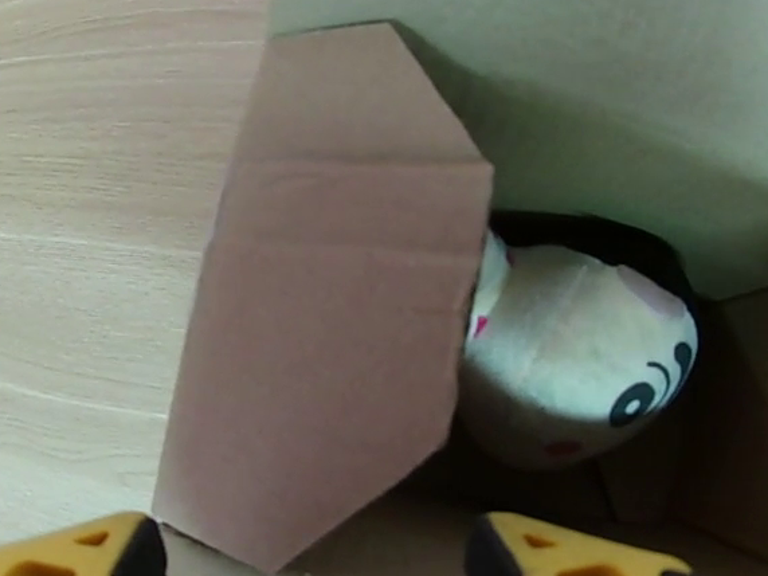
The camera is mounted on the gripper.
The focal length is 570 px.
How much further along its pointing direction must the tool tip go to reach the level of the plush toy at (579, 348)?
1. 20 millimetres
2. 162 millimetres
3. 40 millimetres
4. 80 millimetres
4. 80 millimetres
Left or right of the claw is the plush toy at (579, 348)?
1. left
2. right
2. right
